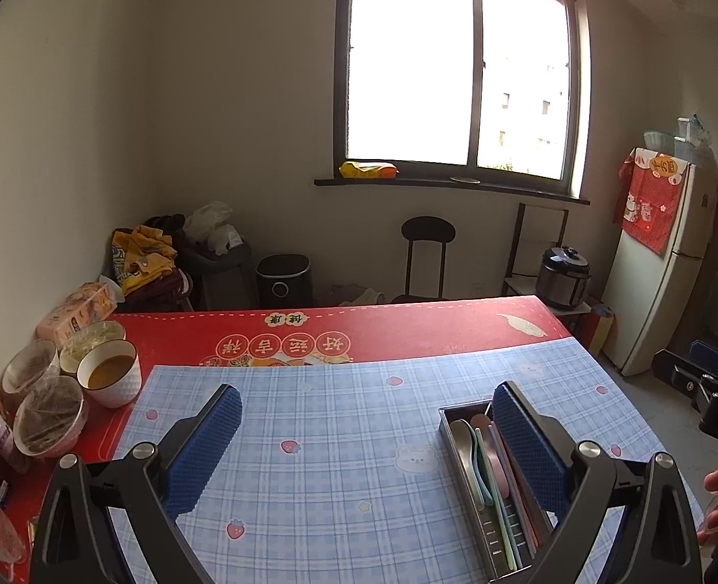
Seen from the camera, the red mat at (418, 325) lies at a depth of 70.2 cm.
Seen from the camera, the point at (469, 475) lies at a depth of 34.8 cm.
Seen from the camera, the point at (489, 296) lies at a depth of 168.4 cm.
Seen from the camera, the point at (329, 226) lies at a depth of 137.9 cm.
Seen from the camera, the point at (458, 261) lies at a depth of 154.5 cm.
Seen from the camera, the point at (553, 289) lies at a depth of 129.4 cm.
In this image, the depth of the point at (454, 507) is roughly 32.9 cm.
